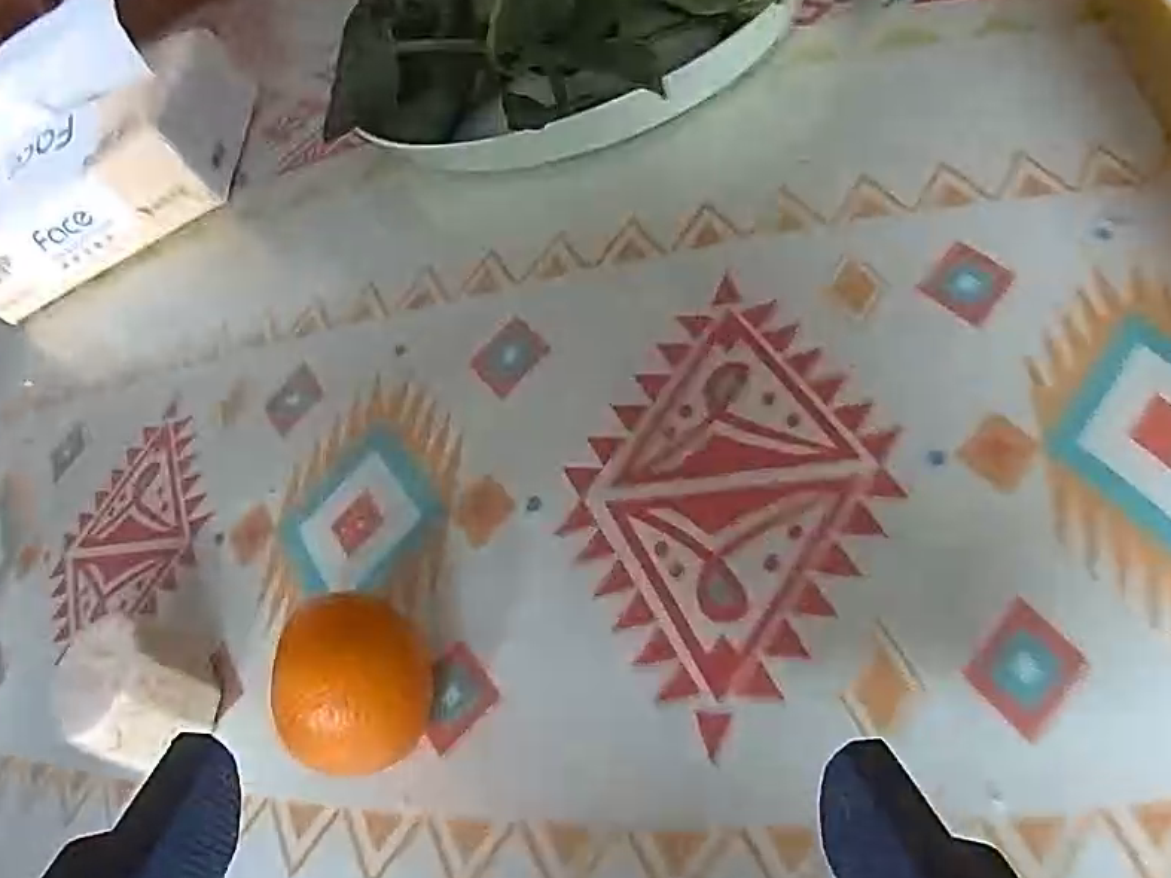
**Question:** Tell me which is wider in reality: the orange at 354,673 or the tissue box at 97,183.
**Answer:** the tissue box

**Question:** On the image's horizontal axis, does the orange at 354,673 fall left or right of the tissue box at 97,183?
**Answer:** right

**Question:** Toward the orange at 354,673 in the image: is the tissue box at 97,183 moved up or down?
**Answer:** down

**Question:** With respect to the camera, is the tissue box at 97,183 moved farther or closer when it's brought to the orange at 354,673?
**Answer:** closer

